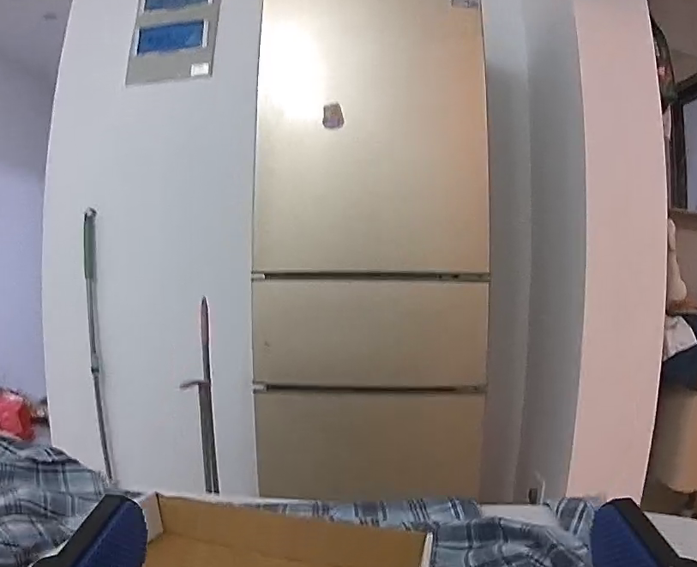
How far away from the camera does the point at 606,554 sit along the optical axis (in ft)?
0.29

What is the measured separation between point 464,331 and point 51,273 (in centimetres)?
146.5

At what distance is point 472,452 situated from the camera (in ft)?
3.70

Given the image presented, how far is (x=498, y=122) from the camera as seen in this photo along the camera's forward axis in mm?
1655

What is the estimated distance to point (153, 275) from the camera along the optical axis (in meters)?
1.69

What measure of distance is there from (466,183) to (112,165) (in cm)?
123.9

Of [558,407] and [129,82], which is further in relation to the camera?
[129,82]

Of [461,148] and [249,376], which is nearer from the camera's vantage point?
[461,148]

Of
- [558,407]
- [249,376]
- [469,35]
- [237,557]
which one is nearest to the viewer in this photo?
[237,557]

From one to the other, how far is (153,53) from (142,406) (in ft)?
4.11

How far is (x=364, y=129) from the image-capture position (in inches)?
44.89

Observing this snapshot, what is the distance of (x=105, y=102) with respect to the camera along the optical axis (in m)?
1.70

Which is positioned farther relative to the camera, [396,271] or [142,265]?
[142,265]

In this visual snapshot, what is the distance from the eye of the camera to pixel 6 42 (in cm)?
252.0

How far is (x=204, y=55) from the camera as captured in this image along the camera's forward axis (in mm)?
1676

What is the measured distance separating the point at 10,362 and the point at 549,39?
11.329 feet

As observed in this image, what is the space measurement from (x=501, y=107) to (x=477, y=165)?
659 millimetres

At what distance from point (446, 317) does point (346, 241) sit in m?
0.27

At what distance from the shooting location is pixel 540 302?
1.53 m

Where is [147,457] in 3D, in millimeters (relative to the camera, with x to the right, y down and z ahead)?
(-718, 600, 1700)

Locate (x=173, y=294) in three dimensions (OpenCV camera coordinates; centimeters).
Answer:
(-58.0, 2.8, 168.8)

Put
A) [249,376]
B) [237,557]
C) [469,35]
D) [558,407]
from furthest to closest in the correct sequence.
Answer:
1. [249,376]
2. [558,407]
3. [469,35]
4. [237,557]

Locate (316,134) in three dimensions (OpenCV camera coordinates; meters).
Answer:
(-0.071, -0.334, 1.145)
